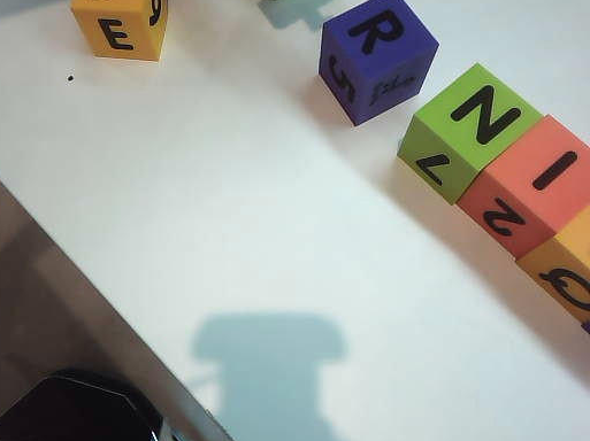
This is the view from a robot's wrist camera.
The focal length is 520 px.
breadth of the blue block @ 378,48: 71 millimeters.
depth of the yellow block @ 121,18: 358 millimeters.
